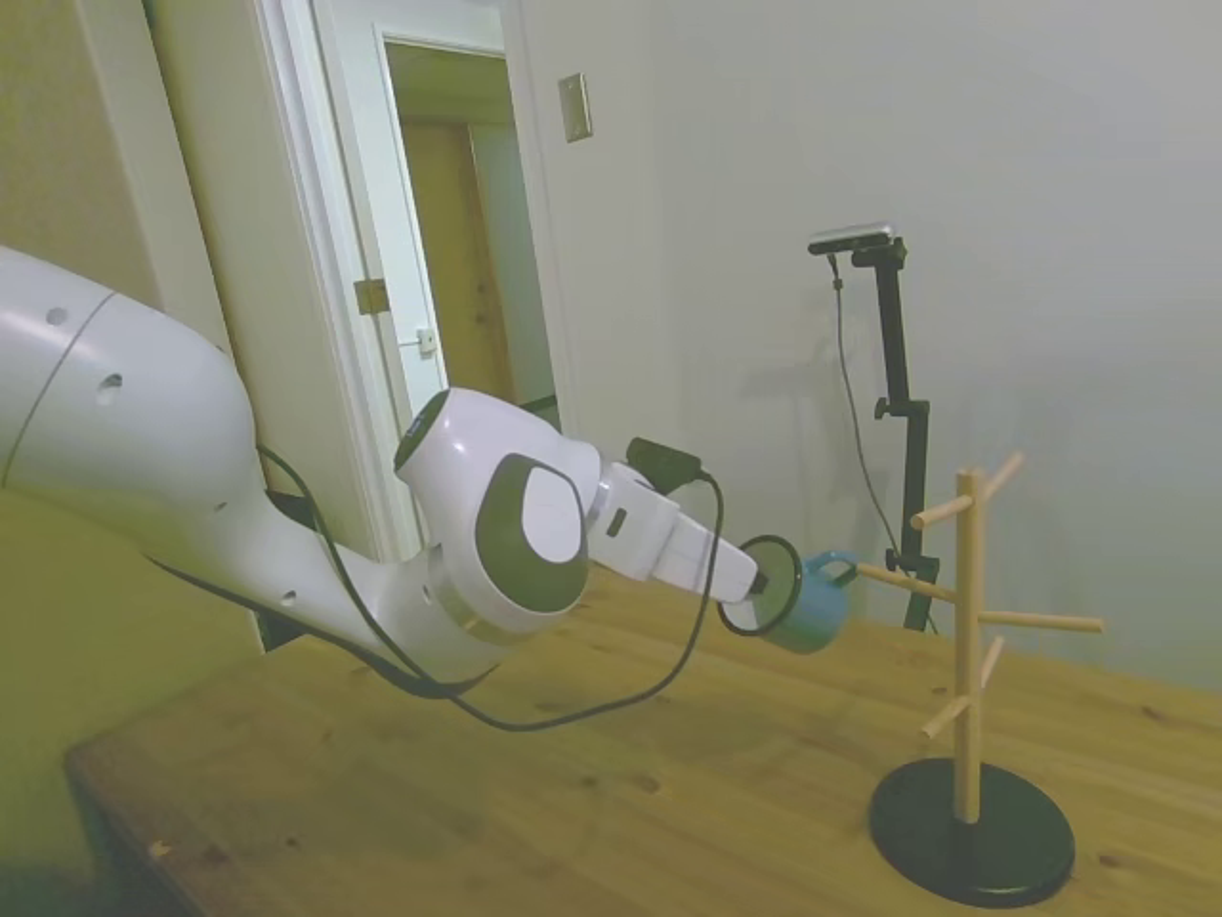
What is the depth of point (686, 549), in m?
0.535
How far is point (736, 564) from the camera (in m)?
0.548
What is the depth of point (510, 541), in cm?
45.0
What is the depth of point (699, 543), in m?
0.536
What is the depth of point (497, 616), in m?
0.459
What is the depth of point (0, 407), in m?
0.326
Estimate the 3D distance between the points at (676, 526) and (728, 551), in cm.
4.2
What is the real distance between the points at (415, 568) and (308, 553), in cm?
6.9
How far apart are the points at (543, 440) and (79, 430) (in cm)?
27.4
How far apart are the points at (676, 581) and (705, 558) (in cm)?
2.6
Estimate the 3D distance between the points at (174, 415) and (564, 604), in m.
0.238
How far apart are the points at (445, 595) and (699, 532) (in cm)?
18.2
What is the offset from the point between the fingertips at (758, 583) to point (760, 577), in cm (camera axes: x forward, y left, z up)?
-1.1, 0.0, 0.7
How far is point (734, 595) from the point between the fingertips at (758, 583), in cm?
14.9
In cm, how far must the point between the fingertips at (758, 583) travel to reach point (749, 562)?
15.0
